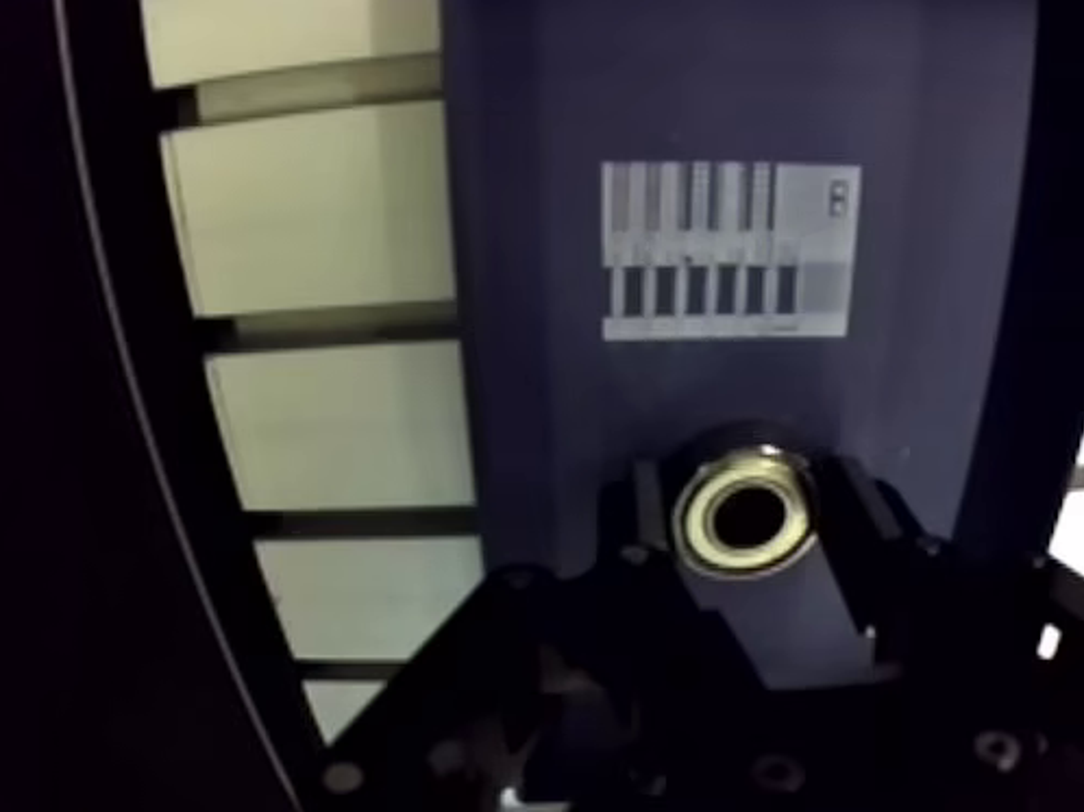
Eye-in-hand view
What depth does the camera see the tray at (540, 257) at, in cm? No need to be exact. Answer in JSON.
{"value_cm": 16}
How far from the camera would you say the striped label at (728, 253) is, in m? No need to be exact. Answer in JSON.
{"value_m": 0.16}
